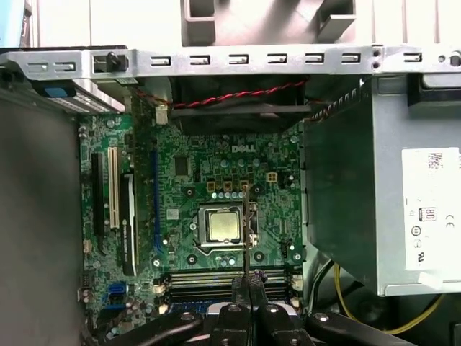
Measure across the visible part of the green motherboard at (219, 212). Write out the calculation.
True size ~ 24.3 cm
Endpoints: (82, 216), (301, 211)
Size in the image = sqrt((301 - 82)**2 + (216 - 211)**2) = 219 px
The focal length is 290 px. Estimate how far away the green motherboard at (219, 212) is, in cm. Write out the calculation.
Depth = focal length * true size / size in the image = 290 * 24.3 / 219 = 32.2 cm
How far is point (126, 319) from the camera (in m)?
0.314
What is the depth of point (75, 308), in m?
0.297
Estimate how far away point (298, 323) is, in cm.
10.7
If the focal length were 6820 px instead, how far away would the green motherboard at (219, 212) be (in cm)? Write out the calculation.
Depth = focal length * true size / size in the image = 6820 * 24.3 / 219 = 756.7 cm
